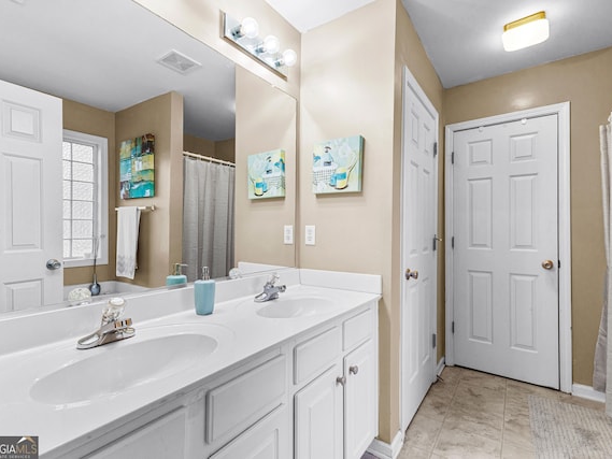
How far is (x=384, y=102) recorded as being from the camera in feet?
5.33

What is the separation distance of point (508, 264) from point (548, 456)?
129 centimetres

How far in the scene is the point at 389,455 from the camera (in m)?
1.59

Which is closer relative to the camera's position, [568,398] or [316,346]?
[316,346]

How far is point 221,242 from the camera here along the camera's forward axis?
5.13ft

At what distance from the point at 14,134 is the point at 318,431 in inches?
53.9

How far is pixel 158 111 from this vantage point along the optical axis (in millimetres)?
1250

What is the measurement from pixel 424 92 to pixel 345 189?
100cm

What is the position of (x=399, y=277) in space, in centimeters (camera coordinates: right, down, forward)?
(52, 27, 170)

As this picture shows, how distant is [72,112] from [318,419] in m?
1.36

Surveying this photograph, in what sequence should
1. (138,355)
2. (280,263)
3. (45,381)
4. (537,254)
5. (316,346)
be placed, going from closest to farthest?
(45,381), (138,355), (316,346), (280,263), (537,254)

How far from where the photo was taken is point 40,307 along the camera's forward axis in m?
0.95

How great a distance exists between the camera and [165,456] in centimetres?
66

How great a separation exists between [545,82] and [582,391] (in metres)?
2.28

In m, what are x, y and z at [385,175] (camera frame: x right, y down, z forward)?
(0.42, -0.29, 1.62)

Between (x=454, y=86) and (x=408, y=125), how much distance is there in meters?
1.28

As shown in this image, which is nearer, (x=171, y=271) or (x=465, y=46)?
(x=171, y=271)

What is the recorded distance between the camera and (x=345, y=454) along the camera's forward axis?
4.32 feet

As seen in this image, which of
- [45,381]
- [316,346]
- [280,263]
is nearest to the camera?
[45,381]

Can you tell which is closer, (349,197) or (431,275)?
(349,197)

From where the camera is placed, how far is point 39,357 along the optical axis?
84 centimetres

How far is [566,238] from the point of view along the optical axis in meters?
2.19

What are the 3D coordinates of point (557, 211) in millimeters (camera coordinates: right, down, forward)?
(1865, -136, 2235)
